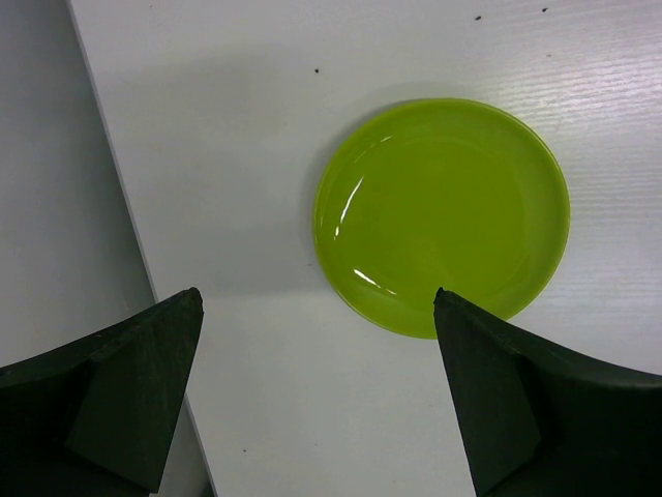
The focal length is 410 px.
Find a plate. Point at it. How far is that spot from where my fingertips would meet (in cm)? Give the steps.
Where the fingertips would meet: pixel (316, 299), depth ≈ 14.9 cm
Plate: pixel (443, 212), depth ≈ 25.1 cm
Forward = object depth - fingertip depth = 25.1 - 14.9 = 10.2 cm
Right of the fingertips ≈ 7.4 cm
Down from the fingertips ≈ -4.1 cm
Total distance = √(forward² + right² + down²) = √(10.2² + 7.4² + (-4.1)²) = 13.3 cm
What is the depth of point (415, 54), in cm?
22.8
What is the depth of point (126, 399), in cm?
9.6
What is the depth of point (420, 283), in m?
0.269
